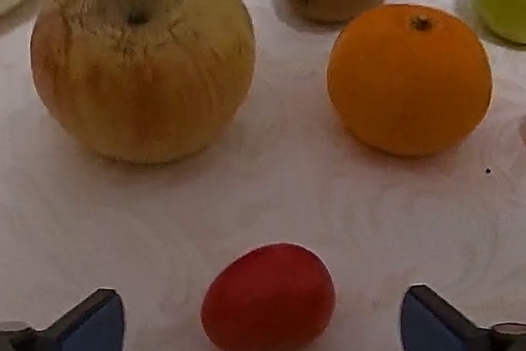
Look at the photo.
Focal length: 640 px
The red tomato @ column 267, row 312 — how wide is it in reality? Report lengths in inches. 1.4 in
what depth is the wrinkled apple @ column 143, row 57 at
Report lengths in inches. 7.0 in
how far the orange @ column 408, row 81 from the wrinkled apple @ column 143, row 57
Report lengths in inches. 3.3 in
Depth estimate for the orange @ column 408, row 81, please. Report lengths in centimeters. 20.0 cm
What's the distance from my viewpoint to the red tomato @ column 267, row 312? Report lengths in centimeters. 15.6 cm
